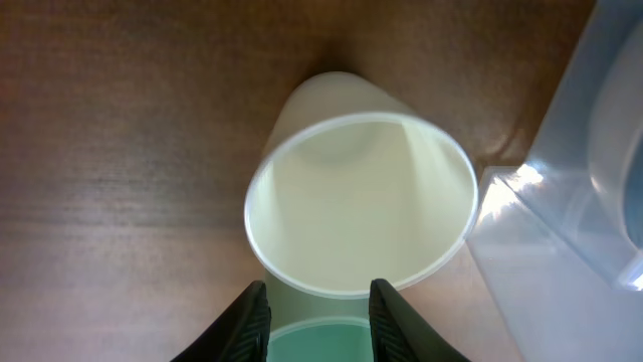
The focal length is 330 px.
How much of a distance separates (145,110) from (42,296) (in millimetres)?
174

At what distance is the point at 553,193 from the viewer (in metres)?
0.215

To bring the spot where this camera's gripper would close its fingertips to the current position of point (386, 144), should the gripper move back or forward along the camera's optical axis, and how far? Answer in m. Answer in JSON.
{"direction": "forward", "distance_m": 0.080}

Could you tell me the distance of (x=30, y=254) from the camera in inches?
8.26

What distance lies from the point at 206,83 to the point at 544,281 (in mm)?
294

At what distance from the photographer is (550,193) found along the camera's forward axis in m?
0.214

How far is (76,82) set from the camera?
0.512ft

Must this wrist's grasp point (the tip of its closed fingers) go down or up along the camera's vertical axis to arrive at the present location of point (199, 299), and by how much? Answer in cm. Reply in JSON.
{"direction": "down", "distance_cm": 5.5}

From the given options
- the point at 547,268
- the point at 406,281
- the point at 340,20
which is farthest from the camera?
the point at 547,268

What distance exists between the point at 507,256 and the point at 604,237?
0.060 m

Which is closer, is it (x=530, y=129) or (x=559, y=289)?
(x=530, y=129)

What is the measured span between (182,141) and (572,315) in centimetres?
33.2

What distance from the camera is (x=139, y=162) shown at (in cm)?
18.1

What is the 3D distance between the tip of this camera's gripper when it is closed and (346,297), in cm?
3.8

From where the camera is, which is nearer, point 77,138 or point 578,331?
point 77,138

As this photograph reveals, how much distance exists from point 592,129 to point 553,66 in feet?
0.150

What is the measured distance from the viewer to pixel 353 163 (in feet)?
0.622

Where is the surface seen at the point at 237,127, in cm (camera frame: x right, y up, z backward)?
(-4.6, 2.9, -17.5)

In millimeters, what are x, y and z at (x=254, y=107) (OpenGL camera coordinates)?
(-35, 39, -169)

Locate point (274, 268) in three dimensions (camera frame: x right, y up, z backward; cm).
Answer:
(-1.7, -3.1, -11.5)

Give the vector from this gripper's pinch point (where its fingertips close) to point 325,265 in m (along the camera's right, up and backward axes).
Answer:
(0.002, -0.001, -0.039)

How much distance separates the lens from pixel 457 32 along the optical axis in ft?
0.517

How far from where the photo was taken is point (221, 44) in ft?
0.498

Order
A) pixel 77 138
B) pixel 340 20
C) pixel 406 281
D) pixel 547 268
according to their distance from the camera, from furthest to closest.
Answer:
pixel 547 268, pixel 77 138, pixel 340 20, pixel 406 281

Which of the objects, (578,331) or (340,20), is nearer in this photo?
(340,20)

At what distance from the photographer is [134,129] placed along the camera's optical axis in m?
0.170
